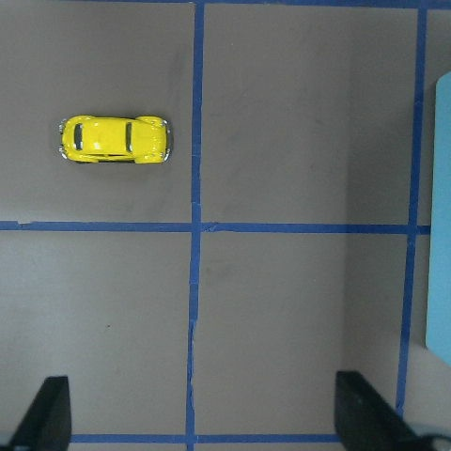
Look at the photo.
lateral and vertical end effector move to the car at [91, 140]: left 0.088 m, then up 0.111 m
